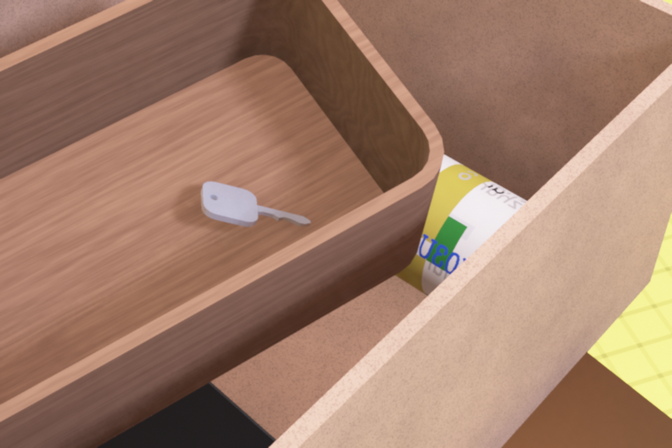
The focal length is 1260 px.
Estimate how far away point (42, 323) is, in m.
0.542
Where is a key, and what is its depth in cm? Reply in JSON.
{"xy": [240, 206], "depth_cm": 55.9}
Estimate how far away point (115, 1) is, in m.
0.680
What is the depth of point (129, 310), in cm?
54.7
